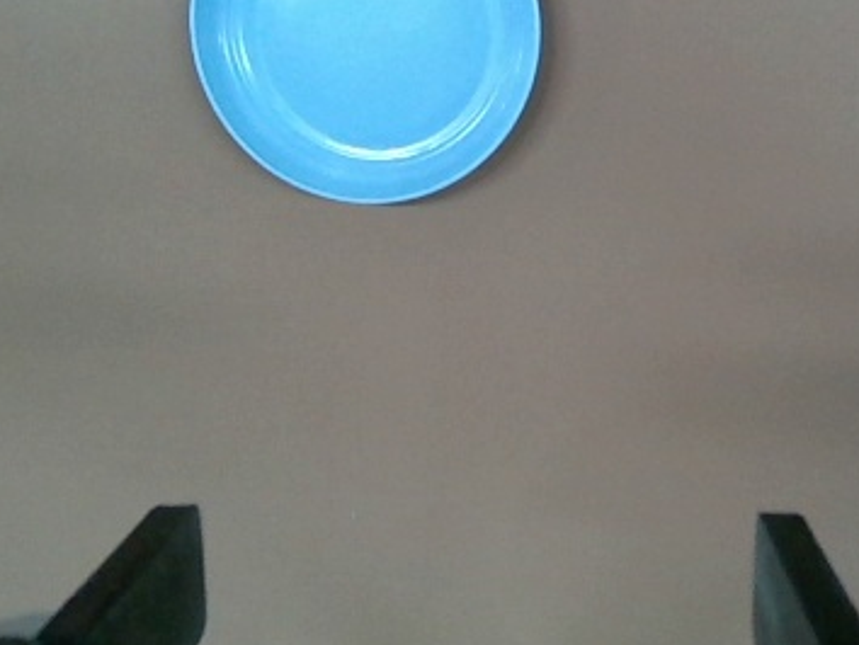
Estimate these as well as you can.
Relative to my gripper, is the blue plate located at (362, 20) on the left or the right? Left.
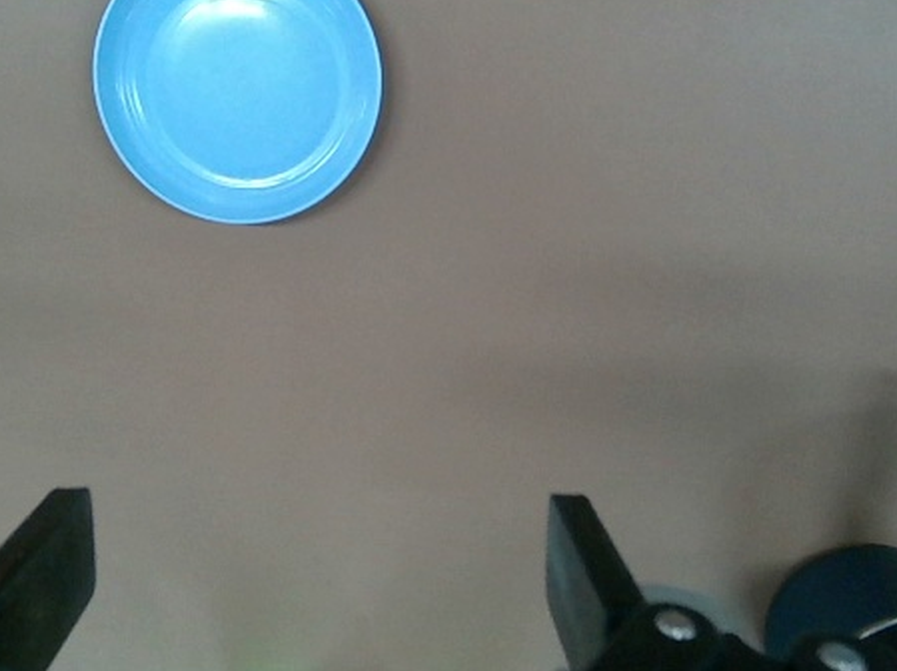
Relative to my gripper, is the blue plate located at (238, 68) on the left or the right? Left.
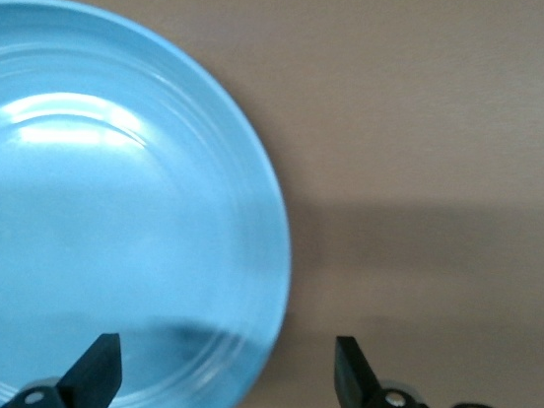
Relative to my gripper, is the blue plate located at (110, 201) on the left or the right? Left.
